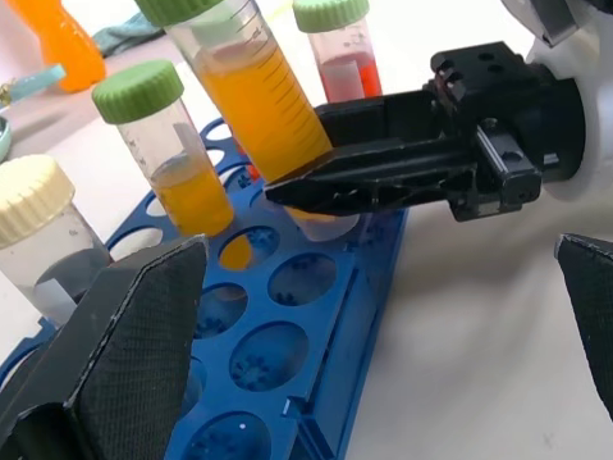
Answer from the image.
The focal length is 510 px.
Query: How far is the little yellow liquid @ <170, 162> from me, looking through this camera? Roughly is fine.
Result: Estimated at 21 cm.
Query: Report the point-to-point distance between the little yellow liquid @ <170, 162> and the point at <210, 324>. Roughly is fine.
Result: 7 cm or so.
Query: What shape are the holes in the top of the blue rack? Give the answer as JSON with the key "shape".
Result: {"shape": "round"}
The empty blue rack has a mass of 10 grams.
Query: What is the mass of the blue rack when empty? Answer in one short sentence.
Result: The empty blue rack has a mass of 10 grams.
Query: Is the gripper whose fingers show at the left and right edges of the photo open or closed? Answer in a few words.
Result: It is open.
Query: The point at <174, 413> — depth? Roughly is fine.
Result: 9 cm.
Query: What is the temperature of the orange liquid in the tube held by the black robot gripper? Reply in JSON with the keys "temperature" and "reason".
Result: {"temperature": null, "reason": "The photo can't show how warm or cold the liquid is."}
